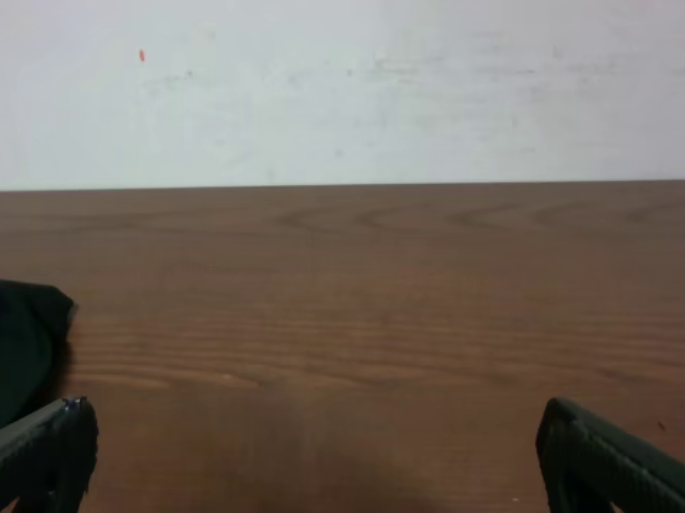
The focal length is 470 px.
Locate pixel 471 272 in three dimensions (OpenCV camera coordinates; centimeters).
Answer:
(12.0, 1.5, 44.3)

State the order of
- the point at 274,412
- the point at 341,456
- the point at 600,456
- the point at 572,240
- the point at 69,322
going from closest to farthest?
the point at 600,456 < the point at 341,456 < the point at 274,412 < the point at 69,322 < the point at 572,240

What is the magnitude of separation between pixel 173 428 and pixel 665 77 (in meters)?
0.652

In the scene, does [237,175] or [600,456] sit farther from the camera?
[237,175]

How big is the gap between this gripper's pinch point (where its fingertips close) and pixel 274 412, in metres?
0.219

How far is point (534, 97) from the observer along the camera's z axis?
57.6 centimetres

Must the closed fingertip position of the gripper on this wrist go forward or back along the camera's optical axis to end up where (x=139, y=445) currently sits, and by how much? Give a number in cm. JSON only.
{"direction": "forward", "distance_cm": 18.0}

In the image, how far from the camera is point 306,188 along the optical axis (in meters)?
0.607

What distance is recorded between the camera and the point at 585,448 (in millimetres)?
82

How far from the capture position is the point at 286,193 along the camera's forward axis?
59.8cm

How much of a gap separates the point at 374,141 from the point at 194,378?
15.20 inches

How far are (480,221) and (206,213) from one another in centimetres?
31.9

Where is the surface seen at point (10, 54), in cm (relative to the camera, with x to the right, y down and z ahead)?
(-39.3, -24.0, 51.9)

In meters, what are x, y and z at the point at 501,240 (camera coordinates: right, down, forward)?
(0.165, -0.017, 0.497)

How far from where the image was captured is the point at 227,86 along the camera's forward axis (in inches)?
21.68

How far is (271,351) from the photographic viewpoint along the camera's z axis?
34.8 centimetres

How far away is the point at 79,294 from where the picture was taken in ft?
1.325

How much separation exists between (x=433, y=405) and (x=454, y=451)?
3.5 centimetres

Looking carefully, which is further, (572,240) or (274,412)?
(572,240)

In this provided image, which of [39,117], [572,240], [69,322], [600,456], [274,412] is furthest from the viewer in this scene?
[39,117]

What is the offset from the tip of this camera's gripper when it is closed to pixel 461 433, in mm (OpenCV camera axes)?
(80, 75, 195)

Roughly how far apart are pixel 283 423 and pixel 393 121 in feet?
1.352

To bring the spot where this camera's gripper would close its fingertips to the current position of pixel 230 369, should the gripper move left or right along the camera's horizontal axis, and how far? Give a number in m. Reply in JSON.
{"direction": "left", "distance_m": 0.074}

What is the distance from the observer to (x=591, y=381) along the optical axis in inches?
12.99

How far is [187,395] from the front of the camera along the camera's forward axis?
30.9 centimetres

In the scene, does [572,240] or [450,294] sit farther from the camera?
[572,240]

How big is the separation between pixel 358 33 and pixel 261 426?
440mm
